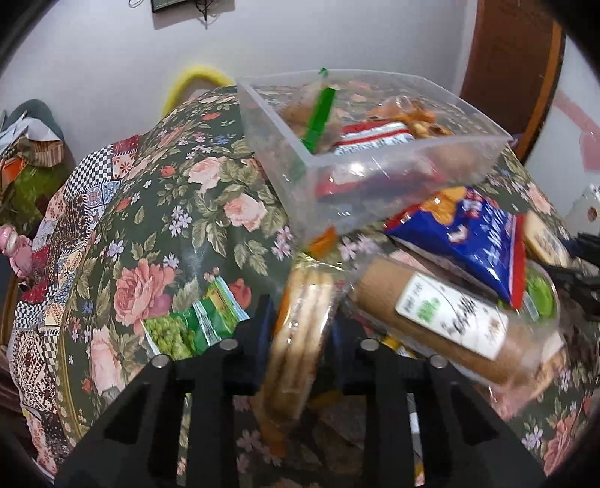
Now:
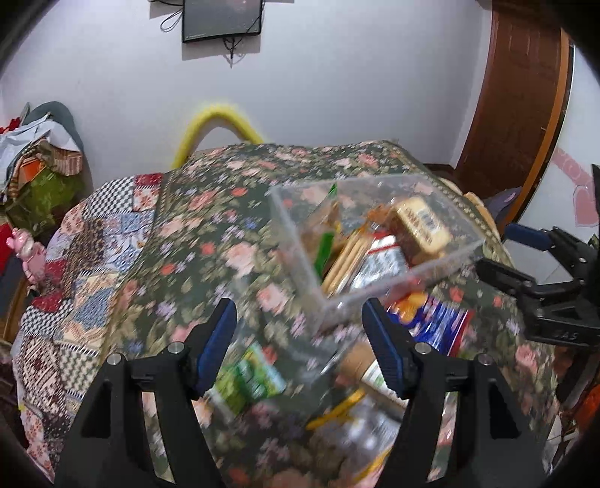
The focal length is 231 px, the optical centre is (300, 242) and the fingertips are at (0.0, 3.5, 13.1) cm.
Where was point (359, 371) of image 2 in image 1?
[388, 300]
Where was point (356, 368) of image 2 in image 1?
[382, 296]
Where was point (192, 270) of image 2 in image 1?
[149, 196]
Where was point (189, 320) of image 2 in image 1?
[139, 255]
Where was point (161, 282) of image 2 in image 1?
[115, 219]
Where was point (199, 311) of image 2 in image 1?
[151, 243]
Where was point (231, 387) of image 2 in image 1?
[182, 343]
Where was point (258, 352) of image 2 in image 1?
[224, 289]
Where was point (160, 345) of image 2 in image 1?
[105, 296]
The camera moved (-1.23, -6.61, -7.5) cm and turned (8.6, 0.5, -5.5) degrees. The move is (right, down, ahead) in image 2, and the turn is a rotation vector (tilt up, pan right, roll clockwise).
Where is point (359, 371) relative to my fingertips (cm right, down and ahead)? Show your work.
In image 1: (388, 300)
Lens distortion: too large to triangulate
Estimated depth ≈ 17.9 cm
Right of the camera ≈ 5.3 cm
Down from the camera ≈ 11.6 cm
From the fingertips = (right, down, depth) - fingertips = (5.3, 11.6, 17.9) - (0.0, 3.5, 13.1) = (5.3, 8.1, 4.8) cm
Between the fingers? no
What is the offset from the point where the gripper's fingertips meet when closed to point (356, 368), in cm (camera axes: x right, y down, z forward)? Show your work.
In image 1: (382, 296)
Lens distortion: too large to triangulate
Estimated depth ≈ 18.2 cm
Right of the camera ≈ 5.0 cm
Down from the camera ≈ 11.4 cm
From the fingertips = (right, down, depth) - fingertips = (5.0, 11.4, 18.2) - (0.0, 3.5, 13.1) = (5.0, 7.9, 5.1) cm
Between the fingers? no
